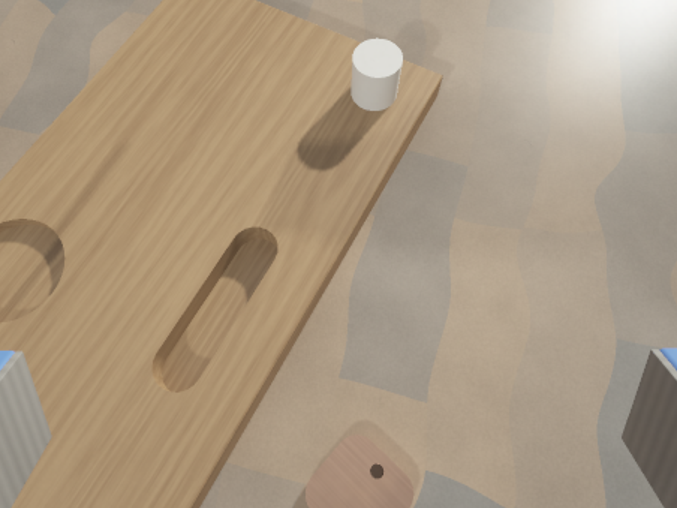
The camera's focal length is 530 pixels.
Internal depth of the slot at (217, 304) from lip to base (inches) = 0.4
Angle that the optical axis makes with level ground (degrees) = 69
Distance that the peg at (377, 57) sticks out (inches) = 0.7
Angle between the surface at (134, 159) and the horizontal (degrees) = 0
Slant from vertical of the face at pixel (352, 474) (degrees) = 90
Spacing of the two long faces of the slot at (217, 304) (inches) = 0.6
